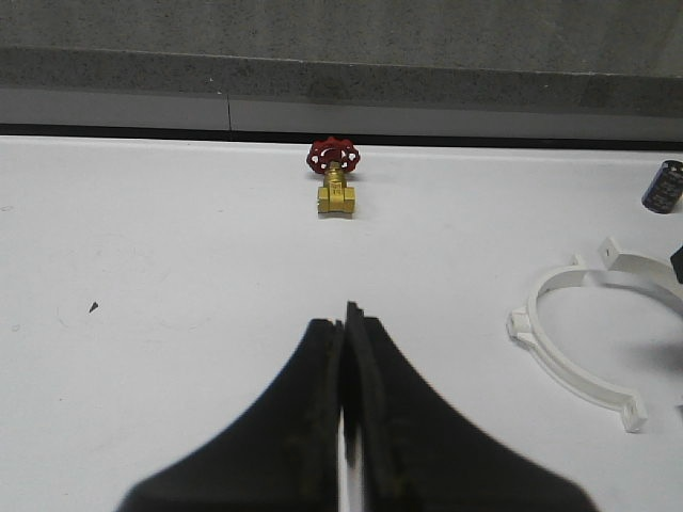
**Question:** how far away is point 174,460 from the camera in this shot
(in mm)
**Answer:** 319 mm

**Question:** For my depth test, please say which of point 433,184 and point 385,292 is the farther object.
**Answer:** point 433,184

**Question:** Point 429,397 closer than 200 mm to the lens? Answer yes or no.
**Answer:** yes

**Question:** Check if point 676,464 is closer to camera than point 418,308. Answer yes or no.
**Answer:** yes

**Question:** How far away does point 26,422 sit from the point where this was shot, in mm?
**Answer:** 324 mm

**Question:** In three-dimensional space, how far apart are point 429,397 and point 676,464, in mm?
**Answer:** 342 mm

